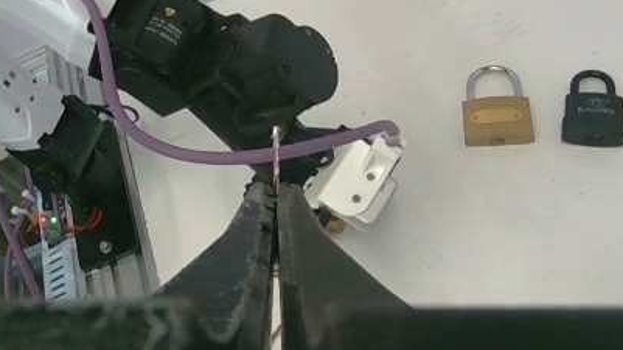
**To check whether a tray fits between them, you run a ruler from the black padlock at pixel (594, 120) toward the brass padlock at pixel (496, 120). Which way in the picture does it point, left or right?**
Left

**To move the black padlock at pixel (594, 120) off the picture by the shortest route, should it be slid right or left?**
Right

